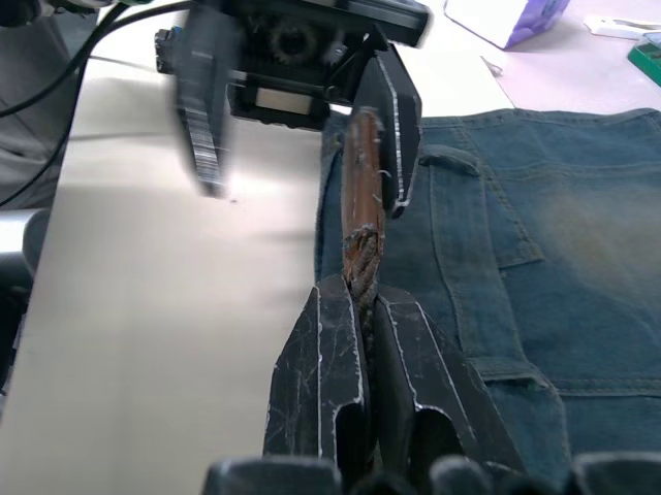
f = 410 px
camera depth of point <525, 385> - 20.8 centimetres
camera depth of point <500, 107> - 38.8 centimetres
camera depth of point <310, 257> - 25.6 centimetres
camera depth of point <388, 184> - 10.9 centimetres
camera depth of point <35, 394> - 19.2 centimetres
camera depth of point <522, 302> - 24.3 centimetres
